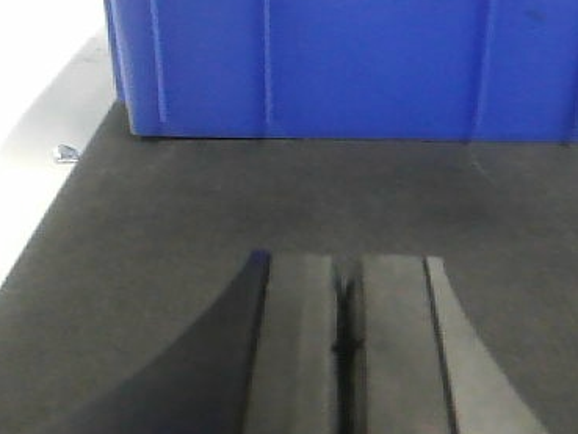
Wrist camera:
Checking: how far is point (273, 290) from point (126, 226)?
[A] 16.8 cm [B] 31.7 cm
B
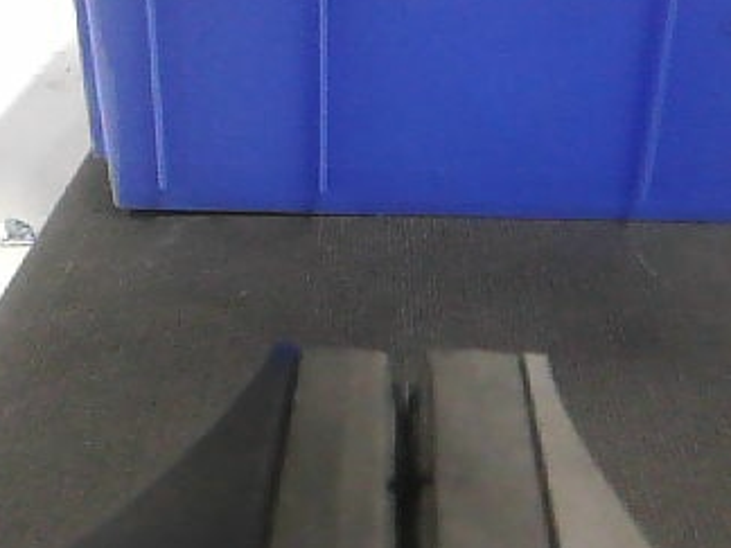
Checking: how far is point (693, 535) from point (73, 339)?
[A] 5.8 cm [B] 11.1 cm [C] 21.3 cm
C
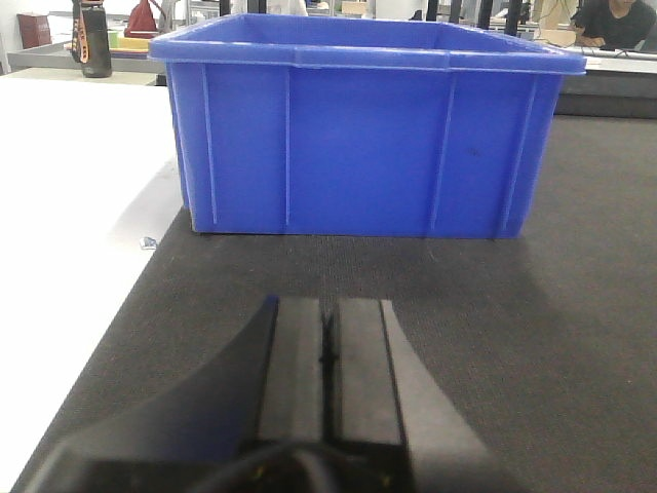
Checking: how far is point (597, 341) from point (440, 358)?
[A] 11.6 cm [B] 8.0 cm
A
